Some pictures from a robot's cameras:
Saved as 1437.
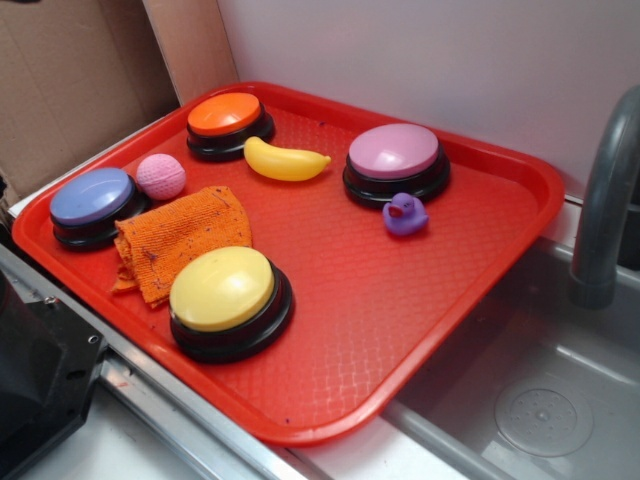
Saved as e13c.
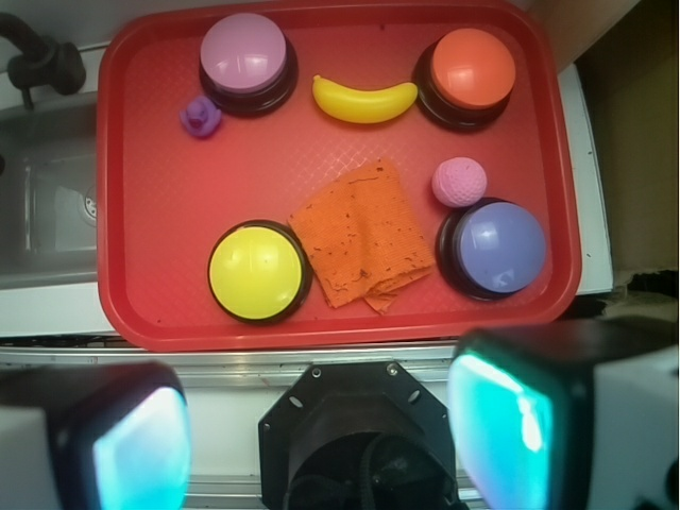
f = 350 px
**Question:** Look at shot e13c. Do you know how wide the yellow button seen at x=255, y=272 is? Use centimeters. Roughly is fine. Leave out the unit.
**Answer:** 7

